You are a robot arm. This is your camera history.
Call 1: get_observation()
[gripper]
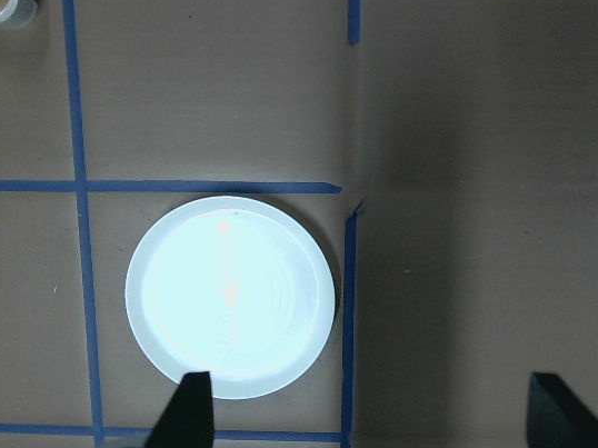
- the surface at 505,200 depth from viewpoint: 43.4 cm
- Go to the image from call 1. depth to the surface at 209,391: 14.0 cm
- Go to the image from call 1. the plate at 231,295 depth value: 46.2 cm
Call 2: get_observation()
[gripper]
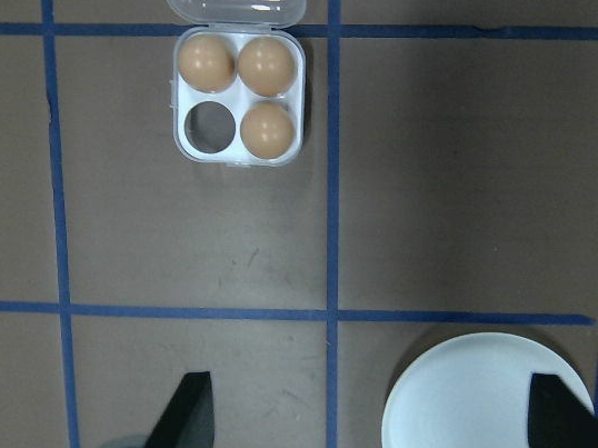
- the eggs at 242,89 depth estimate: 40.6 cm
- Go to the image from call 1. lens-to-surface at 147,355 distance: 46.5 cm
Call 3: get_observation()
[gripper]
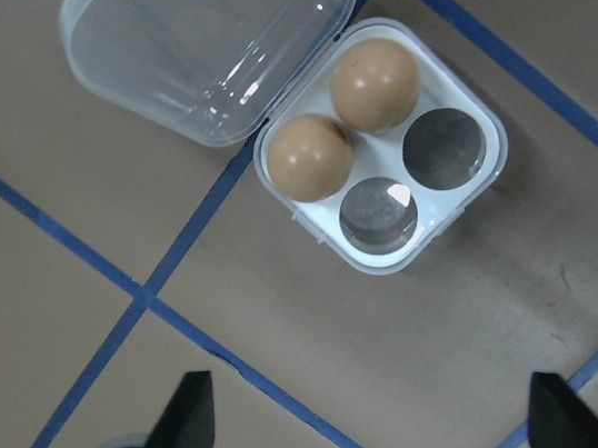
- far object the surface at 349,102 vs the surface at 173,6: the surface at 173,6
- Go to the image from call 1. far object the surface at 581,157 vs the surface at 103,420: the surface at 103,420
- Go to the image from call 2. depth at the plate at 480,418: 44.2 cm
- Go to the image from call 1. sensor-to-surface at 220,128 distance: 44.1 cm
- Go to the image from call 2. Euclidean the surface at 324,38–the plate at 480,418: 34.8 cm
